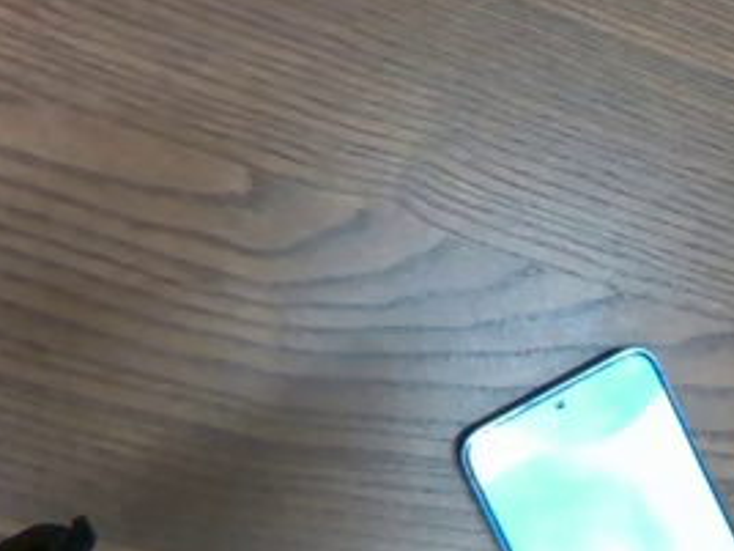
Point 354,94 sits 30.4 centimeters from the camera.
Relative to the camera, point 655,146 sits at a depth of 31.1 centimeters.
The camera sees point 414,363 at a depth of 29.8 centimeters.
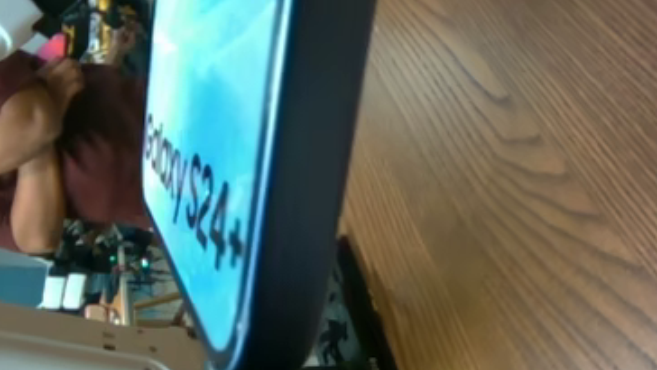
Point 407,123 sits 47.7 centimeters from the camera.
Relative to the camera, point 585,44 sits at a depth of 33.9 centimeters.
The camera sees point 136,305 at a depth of 152.3 centimeters.
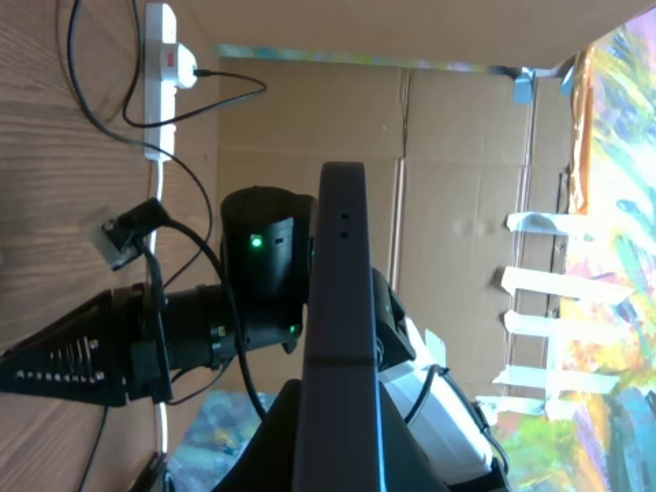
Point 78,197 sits 43.2 centimeters from the camera.
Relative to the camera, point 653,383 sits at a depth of 115.3 centimeters.
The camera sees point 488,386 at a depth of 113.6 centimeters.
